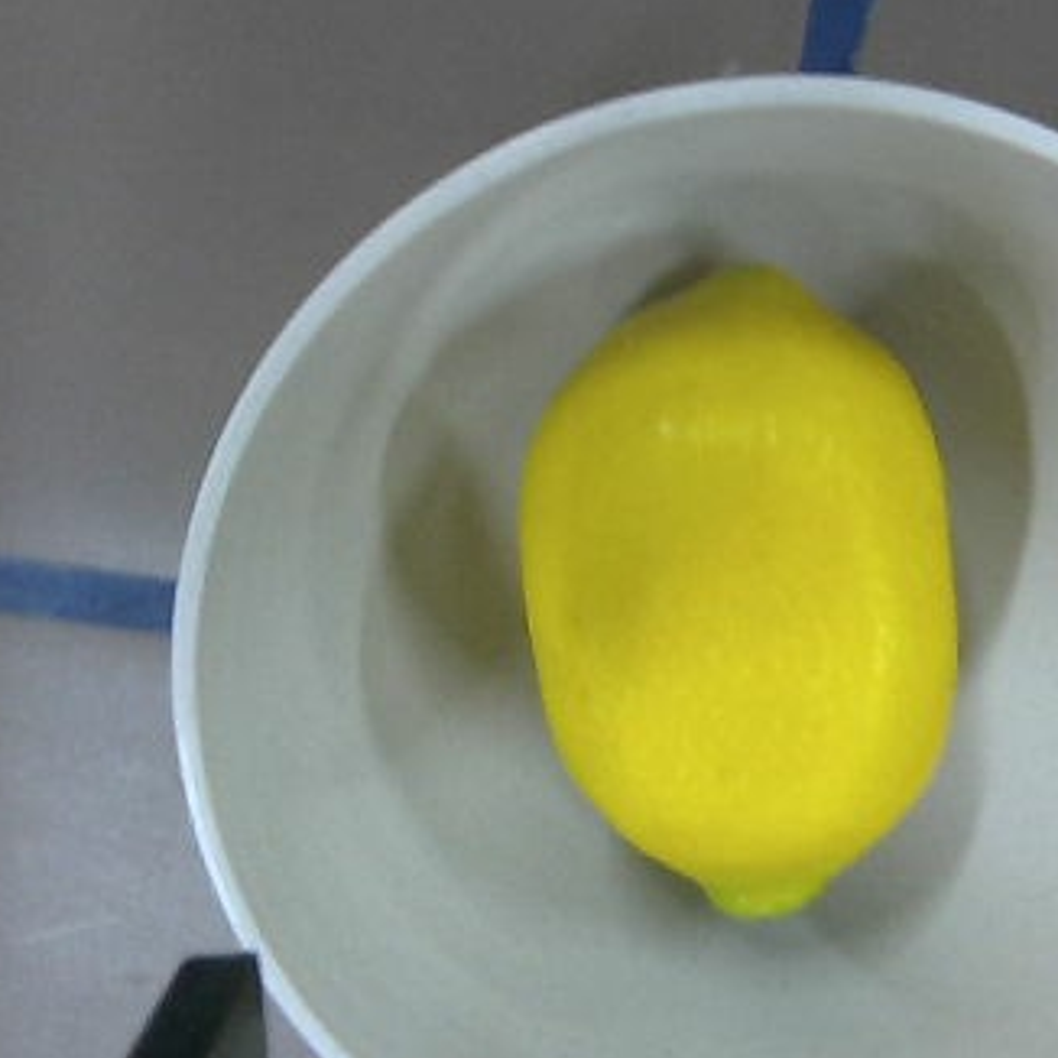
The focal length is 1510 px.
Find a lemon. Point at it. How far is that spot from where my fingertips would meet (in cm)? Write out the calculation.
Where the fingertips would meet: pixel (711, 978), depth ≈ 16.0 cm
Lemon: pixel (735, 491), depth ≈ 19.5 cm
Ahead = object depth − fingertip depth = 19.5 − 16.0 = 3.5 cm
Right of the fingertips ≈ 0.6 cm
Down from the fingertips ≈ -5.0 cm
Distance = √(ahead² + right² + down²) = √(3.5² + 0.6² + (-5.0)²) = 6.1 cm
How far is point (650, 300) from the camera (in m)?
0.232
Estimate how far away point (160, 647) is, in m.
0.263
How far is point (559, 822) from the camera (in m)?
0.255
